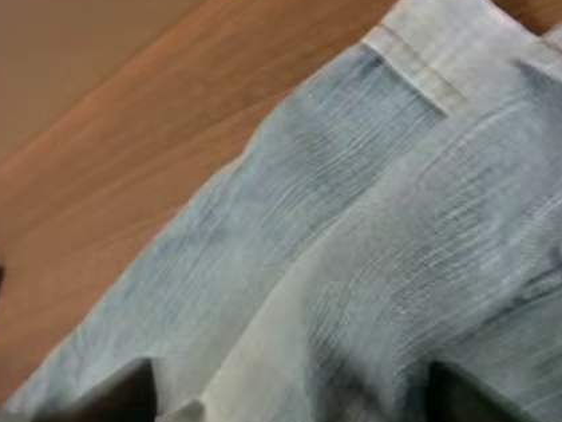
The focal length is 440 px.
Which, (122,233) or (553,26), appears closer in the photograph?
(553,26)

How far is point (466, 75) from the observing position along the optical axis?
0.129 metres

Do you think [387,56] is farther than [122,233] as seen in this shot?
No

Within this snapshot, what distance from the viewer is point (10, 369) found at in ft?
1.044

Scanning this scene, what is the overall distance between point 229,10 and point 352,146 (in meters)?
0.151

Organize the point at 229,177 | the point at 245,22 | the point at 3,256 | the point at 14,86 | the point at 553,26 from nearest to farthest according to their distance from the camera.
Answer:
the point at 553,26
the point at 229,177
the point at 245,22
the point at 14,86
the point at 3,256

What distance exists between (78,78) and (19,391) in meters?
0.223

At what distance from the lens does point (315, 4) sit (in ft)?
0.680

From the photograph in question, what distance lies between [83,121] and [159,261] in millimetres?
198

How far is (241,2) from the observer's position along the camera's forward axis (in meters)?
0.248

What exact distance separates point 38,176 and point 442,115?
0.355m

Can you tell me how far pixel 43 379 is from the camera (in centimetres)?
26.0

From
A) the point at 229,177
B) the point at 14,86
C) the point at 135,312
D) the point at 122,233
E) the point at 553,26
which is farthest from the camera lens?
the point at 14,86

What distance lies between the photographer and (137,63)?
31.2cm

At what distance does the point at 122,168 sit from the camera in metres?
0.287

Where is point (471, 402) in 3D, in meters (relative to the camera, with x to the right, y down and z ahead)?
(0.032, 0.032, 0.070)

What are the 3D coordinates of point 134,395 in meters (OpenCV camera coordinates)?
(-0.025, 0.031, 0.074)

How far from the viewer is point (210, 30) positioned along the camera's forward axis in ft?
0.858

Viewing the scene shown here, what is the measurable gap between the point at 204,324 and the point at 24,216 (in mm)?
265

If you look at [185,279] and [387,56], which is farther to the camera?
[185,279]

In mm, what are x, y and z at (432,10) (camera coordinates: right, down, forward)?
(49, -64, 137)

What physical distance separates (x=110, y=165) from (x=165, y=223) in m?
0.086

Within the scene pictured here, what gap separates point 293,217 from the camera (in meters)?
0.158
